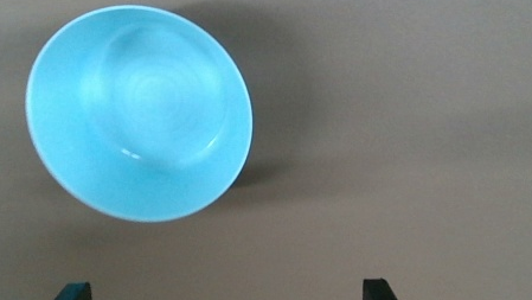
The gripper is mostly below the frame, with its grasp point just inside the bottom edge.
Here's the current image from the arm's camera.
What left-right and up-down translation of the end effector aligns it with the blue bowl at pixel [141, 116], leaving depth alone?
left: 6.4 centimetres, then up: 4.8 centimetres
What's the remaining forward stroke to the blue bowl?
14.2 centimetres
